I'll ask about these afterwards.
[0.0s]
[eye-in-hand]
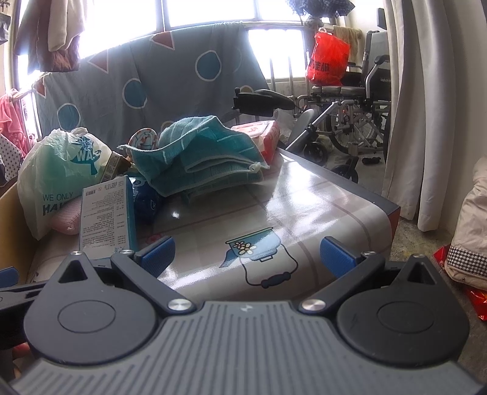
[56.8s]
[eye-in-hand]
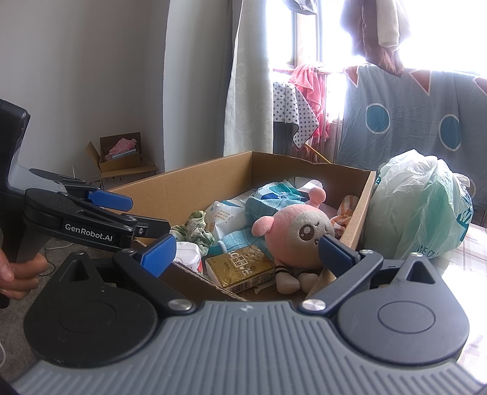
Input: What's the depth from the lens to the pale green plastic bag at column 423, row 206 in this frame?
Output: approximately 203 mm
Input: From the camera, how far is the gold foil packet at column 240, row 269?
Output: approximately 274 mm
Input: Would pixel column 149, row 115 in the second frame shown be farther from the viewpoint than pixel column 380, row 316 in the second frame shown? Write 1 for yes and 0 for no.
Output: 1
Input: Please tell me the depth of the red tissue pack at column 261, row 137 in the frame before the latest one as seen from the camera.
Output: approximately 413 mm
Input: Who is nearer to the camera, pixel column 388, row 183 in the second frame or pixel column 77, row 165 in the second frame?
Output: pixel column 388, row 183 in the second frame
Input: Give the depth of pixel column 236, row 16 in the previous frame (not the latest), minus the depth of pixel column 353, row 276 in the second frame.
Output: 1435 mm
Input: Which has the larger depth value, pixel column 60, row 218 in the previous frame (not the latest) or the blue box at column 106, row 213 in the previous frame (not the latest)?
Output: pixel column 60, row 218 in the previous frame (not the latest)
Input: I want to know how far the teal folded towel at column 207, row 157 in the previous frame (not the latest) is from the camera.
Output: approximately 302 mm
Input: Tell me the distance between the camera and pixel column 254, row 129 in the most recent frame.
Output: approximately 970 mm
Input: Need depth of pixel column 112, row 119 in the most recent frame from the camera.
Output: approximately 1069 mm
